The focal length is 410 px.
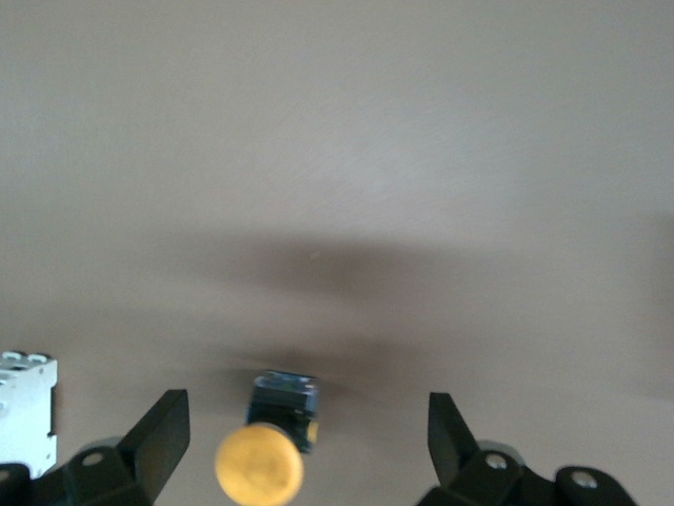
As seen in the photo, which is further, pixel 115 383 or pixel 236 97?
pixel 115 383

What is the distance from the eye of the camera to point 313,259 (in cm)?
25.1

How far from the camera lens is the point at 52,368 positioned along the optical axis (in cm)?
26.1

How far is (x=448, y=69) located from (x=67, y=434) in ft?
1.109

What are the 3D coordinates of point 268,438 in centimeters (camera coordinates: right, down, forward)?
(-3.2, 8.1, 18.0)

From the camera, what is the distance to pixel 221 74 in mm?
242

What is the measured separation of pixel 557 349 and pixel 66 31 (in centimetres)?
35.6

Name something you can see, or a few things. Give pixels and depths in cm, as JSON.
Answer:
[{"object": "yellow button", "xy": [261, 462], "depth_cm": 17.8}]

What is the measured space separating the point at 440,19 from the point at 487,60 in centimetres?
3.6

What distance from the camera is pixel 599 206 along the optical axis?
9.36 inches

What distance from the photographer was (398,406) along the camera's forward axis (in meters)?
0.257

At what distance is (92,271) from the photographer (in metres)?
0.259

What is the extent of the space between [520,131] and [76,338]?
30.7 centimetres

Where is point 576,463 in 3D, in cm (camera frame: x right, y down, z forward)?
(14.9, 13.1, 25.4)

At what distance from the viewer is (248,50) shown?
0.240 meters

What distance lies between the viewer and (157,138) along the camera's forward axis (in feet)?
0.815

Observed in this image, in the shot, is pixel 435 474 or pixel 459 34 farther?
pixel 435 474

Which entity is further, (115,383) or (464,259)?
(115,383)
